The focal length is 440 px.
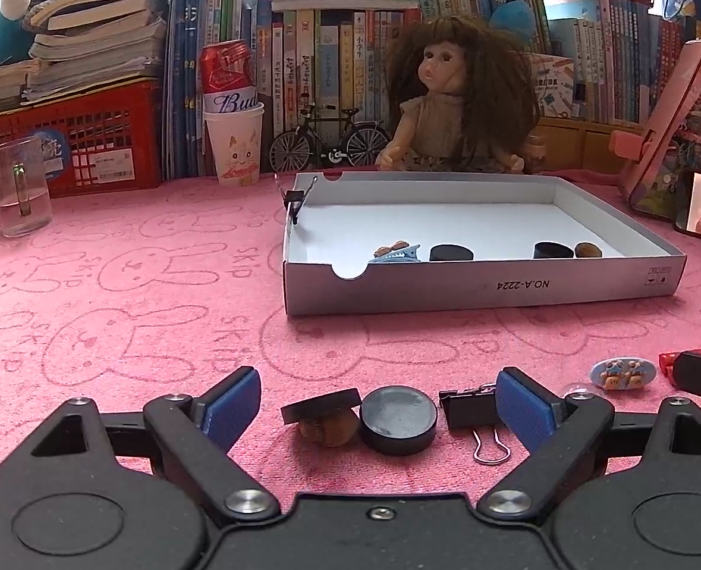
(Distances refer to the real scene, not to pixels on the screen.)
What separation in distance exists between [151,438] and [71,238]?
1.294 ft

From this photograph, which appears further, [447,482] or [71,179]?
[71,179]

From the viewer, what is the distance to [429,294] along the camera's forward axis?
264 mm

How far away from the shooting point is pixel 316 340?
0.248 m

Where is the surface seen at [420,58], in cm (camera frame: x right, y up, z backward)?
(8.4, 28.3, -50.0)

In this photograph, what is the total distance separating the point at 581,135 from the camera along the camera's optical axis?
59.7 cm

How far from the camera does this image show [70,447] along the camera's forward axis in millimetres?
81

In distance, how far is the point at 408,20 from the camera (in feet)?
1.761

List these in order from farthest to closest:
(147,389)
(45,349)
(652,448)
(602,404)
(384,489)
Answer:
1. (45,349)
2. (147,389)
3. (384,489)
4. (602,404)
5. (652,448)

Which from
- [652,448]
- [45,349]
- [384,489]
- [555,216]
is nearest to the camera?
[652,448]

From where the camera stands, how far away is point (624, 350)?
233mm

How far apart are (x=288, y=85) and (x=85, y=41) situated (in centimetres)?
30.3

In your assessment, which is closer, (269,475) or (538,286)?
(269,475)

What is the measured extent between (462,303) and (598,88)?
1.834ft

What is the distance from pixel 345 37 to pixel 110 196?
394 millimetres

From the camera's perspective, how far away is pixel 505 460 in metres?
0.168

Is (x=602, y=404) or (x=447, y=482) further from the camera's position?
(x=447, y=482)

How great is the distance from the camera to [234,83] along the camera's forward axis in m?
0.473

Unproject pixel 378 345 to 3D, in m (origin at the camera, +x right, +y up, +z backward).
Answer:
(0.015, -0.033, -0.242)

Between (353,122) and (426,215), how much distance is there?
24.5 cm

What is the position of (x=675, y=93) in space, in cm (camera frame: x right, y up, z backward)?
(40.8, 24.0, -41.2)

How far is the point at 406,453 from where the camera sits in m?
0.173

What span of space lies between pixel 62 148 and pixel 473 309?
0.589 m
